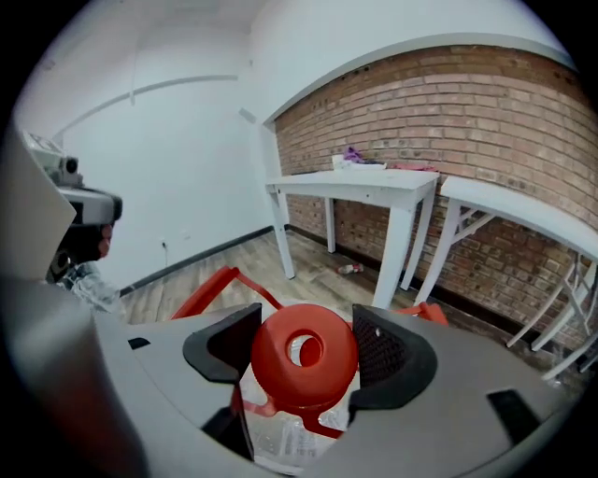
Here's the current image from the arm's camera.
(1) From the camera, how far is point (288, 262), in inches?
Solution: 41.2 inches.
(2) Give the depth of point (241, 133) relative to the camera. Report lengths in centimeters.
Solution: 136.5 centimeters.
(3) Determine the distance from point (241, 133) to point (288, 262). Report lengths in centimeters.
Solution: They're about 157.0 centimeters apart.
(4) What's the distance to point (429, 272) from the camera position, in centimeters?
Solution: Its depth is about 60.9 centimeters.
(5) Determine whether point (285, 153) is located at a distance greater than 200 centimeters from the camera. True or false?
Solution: false
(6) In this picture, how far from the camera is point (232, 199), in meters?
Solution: Its depth is about 1.557 meters.
